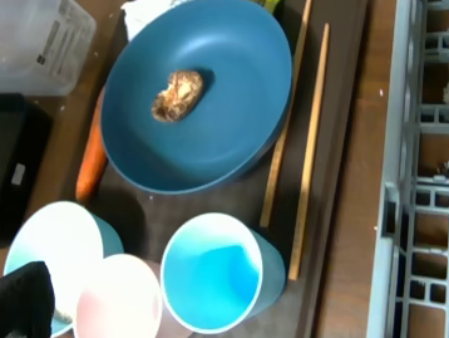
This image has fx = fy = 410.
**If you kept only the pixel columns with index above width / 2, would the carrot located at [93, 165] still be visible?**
No.

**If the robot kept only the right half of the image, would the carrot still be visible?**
No.

